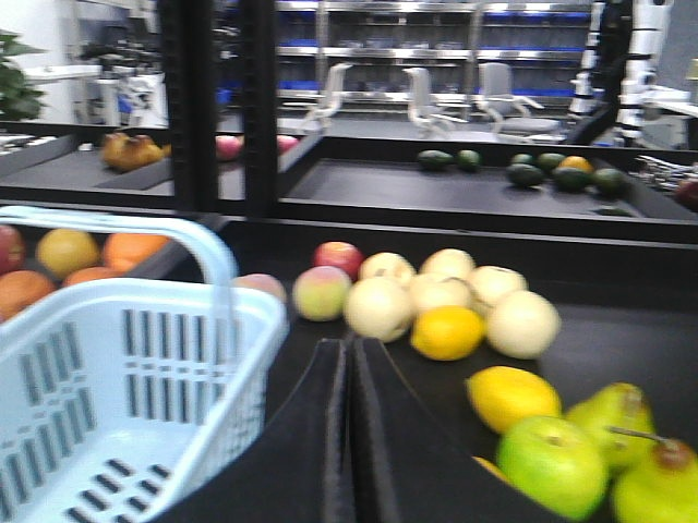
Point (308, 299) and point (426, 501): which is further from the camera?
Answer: point (308, 299)
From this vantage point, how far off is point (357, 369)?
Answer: around 101 millimeters
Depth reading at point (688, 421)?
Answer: around 552 millimeters
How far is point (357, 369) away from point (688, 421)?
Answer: around 589 millimeters
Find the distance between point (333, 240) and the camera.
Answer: around 905 millimeters
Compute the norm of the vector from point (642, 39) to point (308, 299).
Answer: around 2080 millimeters
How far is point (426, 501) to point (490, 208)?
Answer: around 1203 millimeters
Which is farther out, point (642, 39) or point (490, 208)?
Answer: point (642, 39)
